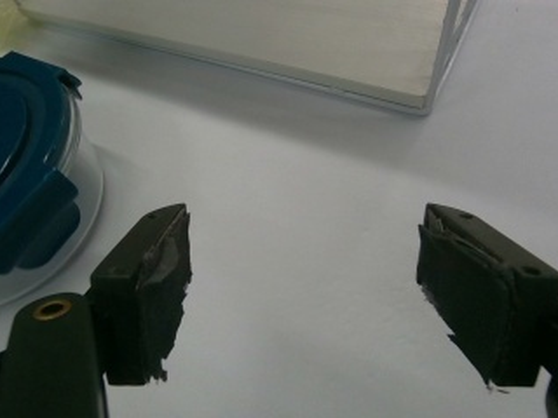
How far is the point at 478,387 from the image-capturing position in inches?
6.22

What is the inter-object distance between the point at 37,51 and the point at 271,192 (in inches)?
11.04

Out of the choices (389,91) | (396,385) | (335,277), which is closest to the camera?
(396,385)

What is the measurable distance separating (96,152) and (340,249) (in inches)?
7.21

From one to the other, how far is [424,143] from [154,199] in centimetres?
16.7

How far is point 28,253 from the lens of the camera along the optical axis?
188 mm

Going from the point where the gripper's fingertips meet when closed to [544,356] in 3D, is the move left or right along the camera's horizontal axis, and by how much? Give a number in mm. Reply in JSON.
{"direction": "right", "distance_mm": 42}

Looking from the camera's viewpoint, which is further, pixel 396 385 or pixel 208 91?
pixel 208 91

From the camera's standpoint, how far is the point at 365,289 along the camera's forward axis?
0.612 ft

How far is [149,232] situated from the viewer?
0.085 metres

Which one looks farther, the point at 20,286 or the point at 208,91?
the point at 208,91

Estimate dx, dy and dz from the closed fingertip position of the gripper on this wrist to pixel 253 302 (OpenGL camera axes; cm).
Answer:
(-2.0, -4.1, -8.0)

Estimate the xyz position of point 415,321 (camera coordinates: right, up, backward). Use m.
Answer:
(0.063, -0.052, -0.176)

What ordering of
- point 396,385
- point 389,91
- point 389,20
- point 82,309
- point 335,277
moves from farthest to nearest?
1. point 389,20
2. point 389,91
3. point 335,277
4. point 396,385
5. point 82,309

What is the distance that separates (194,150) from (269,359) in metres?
0.141

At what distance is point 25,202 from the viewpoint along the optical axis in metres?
0.163

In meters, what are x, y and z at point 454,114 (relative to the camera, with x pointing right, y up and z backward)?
(0.107, 0.058, -0.232)

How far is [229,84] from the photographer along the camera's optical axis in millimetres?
277

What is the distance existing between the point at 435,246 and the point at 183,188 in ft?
0.572

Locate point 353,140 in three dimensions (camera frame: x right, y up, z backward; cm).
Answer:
(4.6, 4.2, -23.4)

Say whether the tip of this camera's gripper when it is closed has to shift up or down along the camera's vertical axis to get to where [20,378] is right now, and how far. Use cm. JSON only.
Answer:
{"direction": "down", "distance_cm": 1.7}

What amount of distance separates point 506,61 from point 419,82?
0.068 m

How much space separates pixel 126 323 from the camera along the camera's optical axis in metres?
0.069

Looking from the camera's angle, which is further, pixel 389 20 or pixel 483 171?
pixel 389 20

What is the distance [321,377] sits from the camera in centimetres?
17.0

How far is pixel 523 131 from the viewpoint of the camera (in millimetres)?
218

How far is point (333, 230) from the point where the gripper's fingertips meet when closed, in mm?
96
